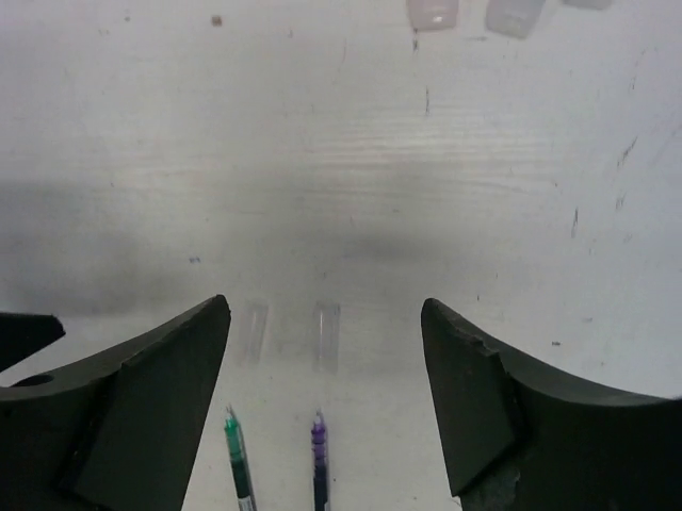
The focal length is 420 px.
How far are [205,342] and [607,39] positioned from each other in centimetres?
23.6

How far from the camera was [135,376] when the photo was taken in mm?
84

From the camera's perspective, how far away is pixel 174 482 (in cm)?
10.5

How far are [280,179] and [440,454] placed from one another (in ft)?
0.65

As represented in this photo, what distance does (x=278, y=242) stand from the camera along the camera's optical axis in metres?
0.25

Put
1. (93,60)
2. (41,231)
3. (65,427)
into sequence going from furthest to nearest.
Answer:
1. (41,231)
2. (93,60)
3. (65,427)

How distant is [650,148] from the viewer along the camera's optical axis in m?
0.21

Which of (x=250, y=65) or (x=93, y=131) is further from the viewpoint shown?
(x=93, y=131)

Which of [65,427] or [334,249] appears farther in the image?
[334,249]

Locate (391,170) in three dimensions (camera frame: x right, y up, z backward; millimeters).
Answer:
(28, 51, -236)

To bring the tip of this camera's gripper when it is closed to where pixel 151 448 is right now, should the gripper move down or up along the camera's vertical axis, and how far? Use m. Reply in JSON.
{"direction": "down", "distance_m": 0.025}

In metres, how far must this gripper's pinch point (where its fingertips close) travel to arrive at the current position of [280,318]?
0.12

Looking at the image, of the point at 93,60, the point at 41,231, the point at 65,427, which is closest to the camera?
the point at 65,427

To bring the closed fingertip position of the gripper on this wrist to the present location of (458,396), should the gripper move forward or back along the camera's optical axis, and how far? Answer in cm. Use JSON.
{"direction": "back", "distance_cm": 4.4}

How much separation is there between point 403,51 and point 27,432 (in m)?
0.23

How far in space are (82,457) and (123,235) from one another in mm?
231

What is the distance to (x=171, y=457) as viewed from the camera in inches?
4.04

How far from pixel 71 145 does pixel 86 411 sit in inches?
10.03

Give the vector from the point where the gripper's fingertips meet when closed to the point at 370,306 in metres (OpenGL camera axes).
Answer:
(0.024, -0.010, -0.103)

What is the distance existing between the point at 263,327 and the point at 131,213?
0.367ft

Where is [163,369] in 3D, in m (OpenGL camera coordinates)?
(-0.042, -0.025, -0.097)

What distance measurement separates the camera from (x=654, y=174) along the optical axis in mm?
215

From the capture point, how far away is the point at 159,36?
0.794 ft

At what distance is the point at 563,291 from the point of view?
23.3 cm

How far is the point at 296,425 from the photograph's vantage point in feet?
0.90

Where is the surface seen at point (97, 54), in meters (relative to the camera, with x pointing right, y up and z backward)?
(-0.148, 0.125, -0.250)

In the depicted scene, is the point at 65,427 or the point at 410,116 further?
the point at 410,116
